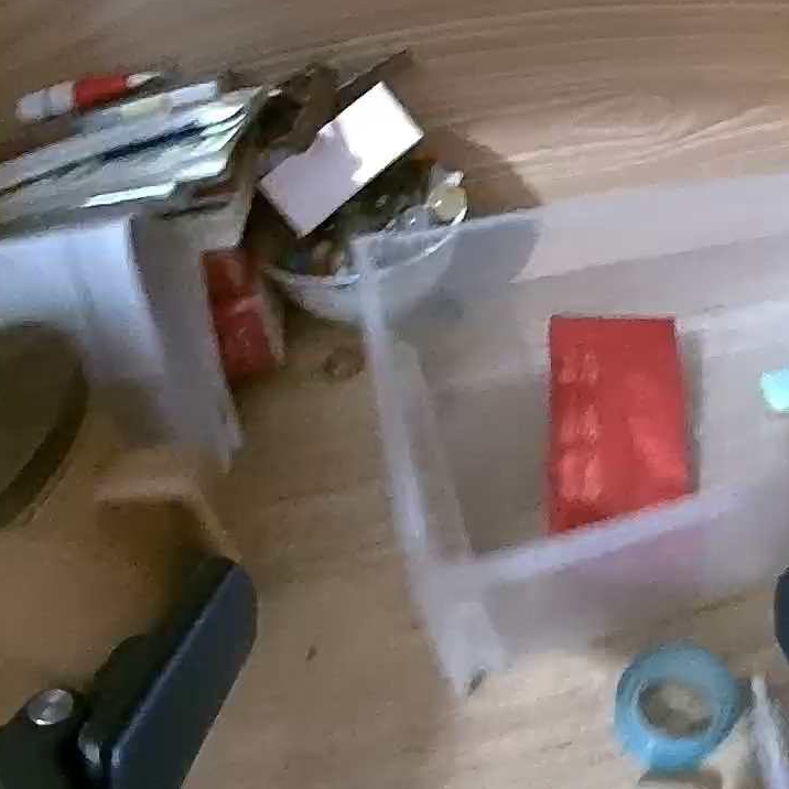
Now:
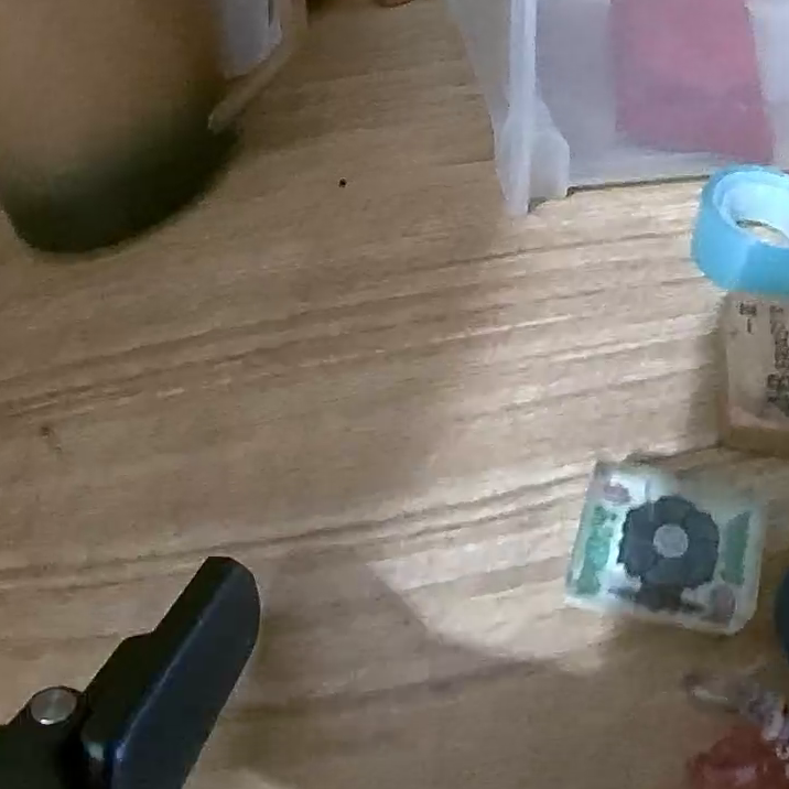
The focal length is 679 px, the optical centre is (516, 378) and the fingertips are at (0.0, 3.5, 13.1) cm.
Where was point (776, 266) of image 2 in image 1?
[678, 753]
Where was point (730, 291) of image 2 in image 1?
[641, 772]
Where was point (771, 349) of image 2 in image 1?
out of view
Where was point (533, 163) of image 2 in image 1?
[470, 647]
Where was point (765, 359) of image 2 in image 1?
out of view
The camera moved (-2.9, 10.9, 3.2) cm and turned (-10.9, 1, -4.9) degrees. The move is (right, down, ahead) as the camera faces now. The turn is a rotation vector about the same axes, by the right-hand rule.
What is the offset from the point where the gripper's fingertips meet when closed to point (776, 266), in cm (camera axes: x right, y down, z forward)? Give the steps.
Match in image 1: (678, 753)
Lens distortion: too large to triangulate
Depth by eye ≈ 16.3 cm
Right of the camera ≈ 6.6 cm
Down from the camera ≈ -2.9 cm
Offset = (right, down, depth) − fingertips = (6.6, -2.9, 16.3) − (0.0, 3.5, 13.1) = (6.6, -6.4, 3.2) cm
Would closing now pinch that exact spot? no
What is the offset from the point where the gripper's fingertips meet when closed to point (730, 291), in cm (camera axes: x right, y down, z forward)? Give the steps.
Match in image 1: (641, 772)
Lens distortion: too large to triangulate
Depth by eye ≈ 16.0 cm
Right of the camera ≈ 5.2 cm
Down from the camera ≈ -2.1 cm
Offset = (right, down, depth) − fingertips = (5.2, -2.1, 16.0) − (0.0, 3.5, 13.1) = (5.2, -5.6, 2.9) cm
Would closing now pinch that exact spot? no
